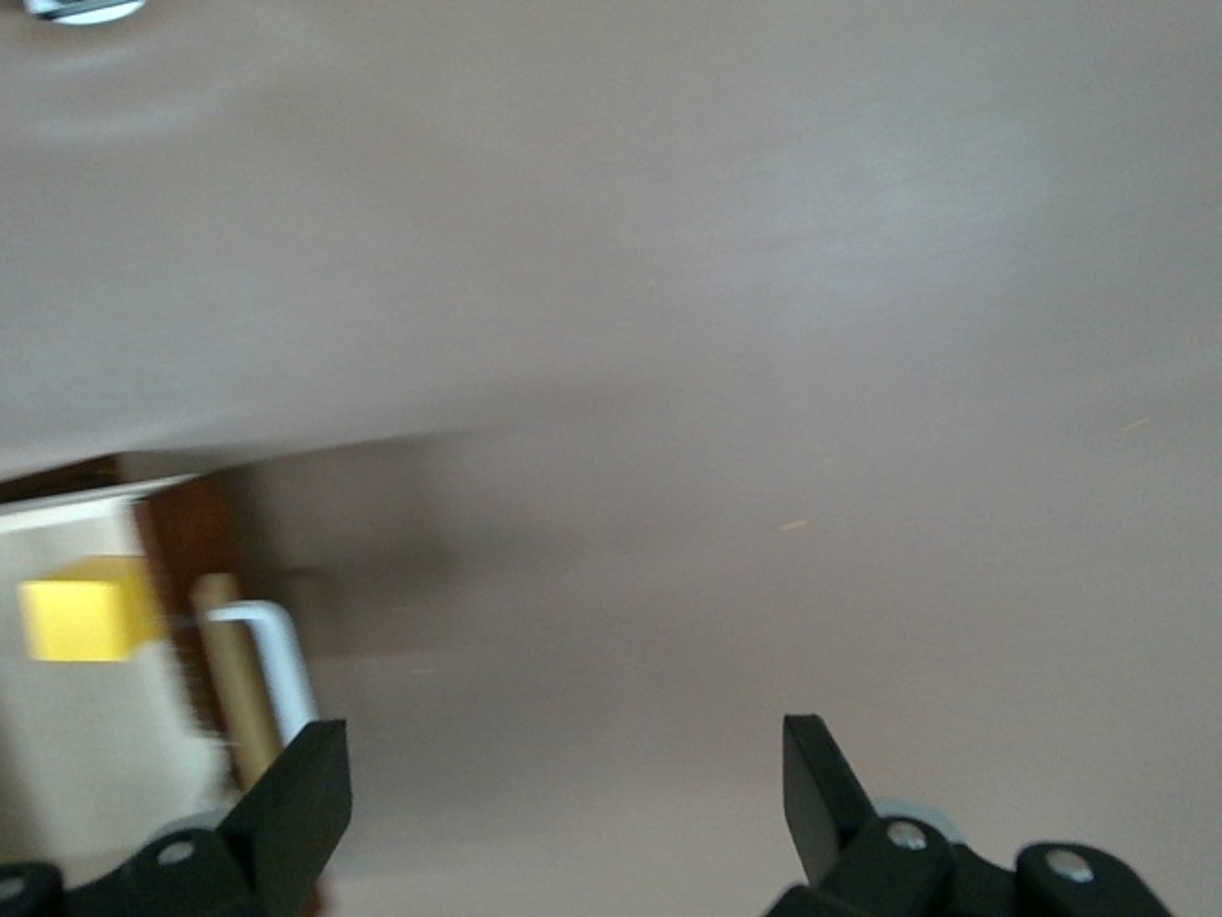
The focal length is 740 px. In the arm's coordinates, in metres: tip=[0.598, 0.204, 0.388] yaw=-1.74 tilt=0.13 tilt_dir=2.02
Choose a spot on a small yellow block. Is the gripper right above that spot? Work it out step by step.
Small yellow block: pixel (90, 610)
Where the gripper would land: (651, 442)
Gap right in the picture ≈ -0.312 m
Gap up in the picture ≈ -0.070 m
Picture right, in the arm's axes = (cos(yaw), sin(yaw)) = (cos(-1.74), sin(-1.74)) = (-0.168, -0.986)
Picture up, in the arm's axes = (-sin(yaw), cos(yaw)) = (0.986, -0.168)
Move = gap right * picture right + gap up * picture up = -0.312 * (-0.168, -0.986) + (-0.070) * (0.986, -0.168) = (-0.017, 0.319) m
New position = tip + move = (0.598, 0.204) + (-0.017, 0.319) = (0.581, 0.523) m
Distance to move = sqrt((-0.017)^2 + 0.319^2) = 0.319 m
Lined up (within 0.02 m)? 0.319 >= 0.02, so no
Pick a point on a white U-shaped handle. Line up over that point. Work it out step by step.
White U-shaped handle: pixel (270, 621)
Where the gripper would land: (651, 442)
Gap right in the picture ≈ -0.221 m
Gap up in the picture ≈ -0.086 m
Picture right, in the arm's axes = (cos(yaw), sin(yaw)) = (cos(-1.74), sin(-1.74)) = (-0.168, -0.986)
Picture up, in the arm's axes = (-sin(yaw), cos(yaw)) = (0.986, -0.168)
Move = gap right * picture right + gap up * picture up = -0.221 * (-0.168, -0.986) + (-0.086) * (0.986, -0.168) = (-0.048, 0.232) m
New position = tip + move = (0.598, 0.204) + (-0.048, 0.232) = (0.550, 0.436) m
Distance to move = sqrt((-0.048)^2 + 0.232^2) = 0.237 m
Lined up before the move (within 0.02 m)? 0.237 >= 0.02, so no
